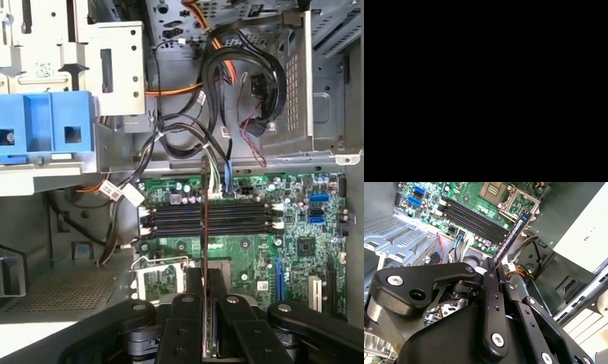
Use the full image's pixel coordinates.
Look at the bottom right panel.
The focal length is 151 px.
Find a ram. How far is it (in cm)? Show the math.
Position in the image: (516, 231)
Edge pixels: (495, 263), (528, 212)
Apparent size = sqrt((528 - 495)^2 + (263 - 212)^2) = 61 px
True size ≈ 5.4 cm
Depth = focal length * true size / apparent size = 151 * 5.4 / 61 = 13.4 cm
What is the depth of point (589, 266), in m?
0.211
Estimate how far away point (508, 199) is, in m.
0.289
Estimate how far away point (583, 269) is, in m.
0.244
